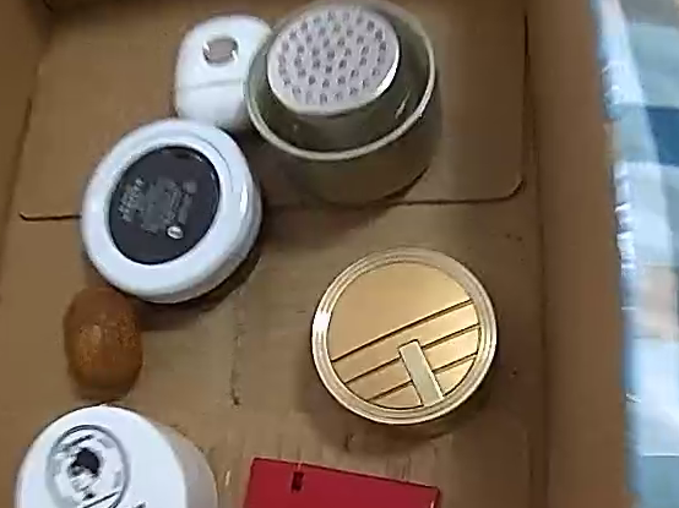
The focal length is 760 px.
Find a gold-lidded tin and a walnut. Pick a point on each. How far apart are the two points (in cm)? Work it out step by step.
Gold-lidded tin: pixel (406, 336), depth ≈ 25.6 cm
Walnut: pixel (102, 338), depth ≈ 27.1 cm
Offset across the image ≈ 11.3 cm
Depth offset = 27.1 - 25.6 = 1.5 cm
Straight-line distance = √(offset across the image² + depth offset²) = √(11.3² + 1.5²) = 11.4 cm
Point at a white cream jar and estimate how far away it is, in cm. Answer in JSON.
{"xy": [112, 507], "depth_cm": 24.4}
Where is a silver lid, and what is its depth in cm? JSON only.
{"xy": [345, 91], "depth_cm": 24.5}
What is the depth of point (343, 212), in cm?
30.2
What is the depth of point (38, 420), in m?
0.298
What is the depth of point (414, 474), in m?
0.274
